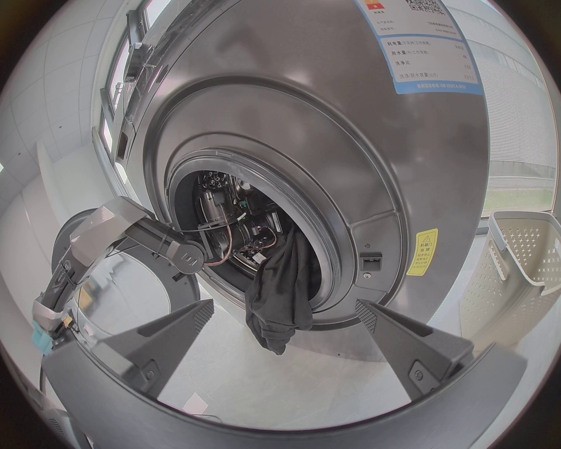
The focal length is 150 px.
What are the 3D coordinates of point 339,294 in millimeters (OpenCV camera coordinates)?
(77, 94, 184)

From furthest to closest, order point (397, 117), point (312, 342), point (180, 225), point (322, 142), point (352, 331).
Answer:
point (312, 342), point (180, 225), point (352, 331), point (322, 142), point (397, 117)

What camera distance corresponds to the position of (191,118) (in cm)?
12.2

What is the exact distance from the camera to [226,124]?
0.376ft

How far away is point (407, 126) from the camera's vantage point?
0.205 ft

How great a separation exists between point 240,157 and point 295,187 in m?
0.06

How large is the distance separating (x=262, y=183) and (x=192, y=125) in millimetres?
100

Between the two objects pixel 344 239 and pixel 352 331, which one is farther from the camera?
pixel 352 331

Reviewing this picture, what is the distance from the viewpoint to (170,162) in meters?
0.18

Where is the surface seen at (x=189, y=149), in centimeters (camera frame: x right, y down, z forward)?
(-10.7, -8.7, 15.1)

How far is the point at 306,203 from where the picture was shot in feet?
0.43

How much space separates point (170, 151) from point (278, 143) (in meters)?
0.16

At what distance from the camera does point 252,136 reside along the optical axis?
0.11 m

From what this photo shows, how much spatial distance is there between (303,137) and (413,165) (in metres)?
0.08

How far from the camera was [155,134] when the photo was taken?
0.15 meters

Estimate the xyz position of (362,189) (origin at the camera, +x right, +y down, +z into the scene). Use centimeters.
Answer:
(6.0, -2.5, 10.1)

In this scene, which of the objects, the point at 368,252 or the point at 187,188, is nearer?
the point at 368,252

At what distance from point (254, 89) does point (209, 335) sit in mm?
862

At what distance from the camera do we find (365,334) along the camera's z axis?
0.21m

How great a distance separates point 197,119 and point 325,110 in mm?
122

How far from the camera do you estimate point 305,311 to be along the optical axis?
0.22 meters

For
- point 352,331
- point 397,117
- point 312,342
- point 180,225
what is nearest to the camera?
point 397,117

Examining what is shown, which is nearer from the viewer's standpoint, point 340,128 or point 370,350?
point 340,128
